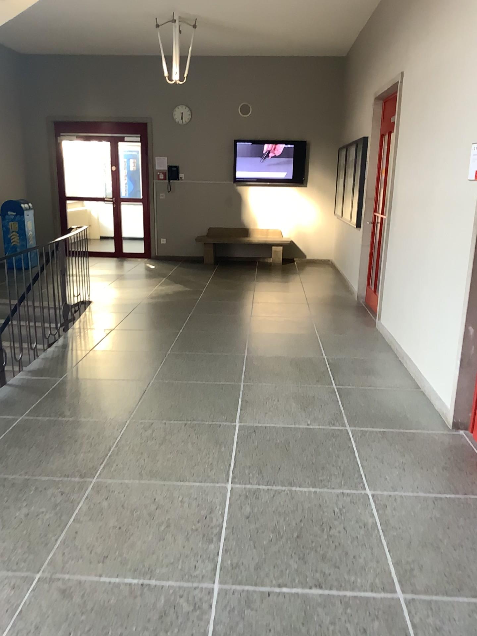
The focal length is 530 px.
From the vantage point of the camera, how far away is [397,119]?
4.86 m

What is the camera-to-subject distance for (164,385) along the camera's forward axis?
12.8 ft

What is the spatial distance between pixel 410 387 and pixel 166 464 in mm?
2012

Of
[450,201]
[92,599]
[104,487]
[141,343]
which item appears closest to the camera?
[92,599]

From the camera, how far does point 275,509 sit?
8.13 feet

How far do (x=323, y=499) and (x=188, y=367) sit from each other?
1943mm

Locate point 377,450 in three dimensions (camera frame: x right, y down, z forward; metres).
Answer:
(0.79, 0.76, 3.02)

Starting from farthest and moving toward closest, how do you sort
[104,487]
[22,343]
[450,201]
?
[22,343] → [450,201] → [104,487]

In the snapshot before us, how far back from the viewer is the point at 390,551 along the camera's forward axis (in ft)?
7.25

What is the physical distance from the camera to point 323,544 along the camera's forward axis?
225 cm

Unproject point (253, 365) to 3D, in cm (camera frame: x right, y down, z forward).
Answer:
(11, 40, 434)

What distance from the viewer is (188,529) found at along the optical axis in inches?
91.7

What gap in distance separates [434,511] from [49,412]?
236cm

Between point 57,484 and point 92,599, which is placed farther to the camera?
point 57,484

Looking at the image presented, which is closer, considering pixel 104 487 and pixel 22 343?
pixel 104 487

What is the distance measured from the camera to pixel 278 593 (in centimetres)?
198

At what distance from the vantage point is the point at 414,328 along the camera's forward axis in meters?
4.20

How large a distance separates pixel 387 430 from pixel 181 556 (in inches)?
63.5

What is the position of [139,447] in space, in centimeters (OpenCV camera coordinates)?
(-57, 75, 301)

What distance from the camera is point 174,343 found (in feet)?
15.9

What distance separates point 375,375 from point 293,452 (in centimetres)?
144

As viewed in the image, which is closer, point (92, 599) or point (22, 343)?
point (92, 599)

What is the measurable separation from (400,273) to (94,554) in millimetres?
3546
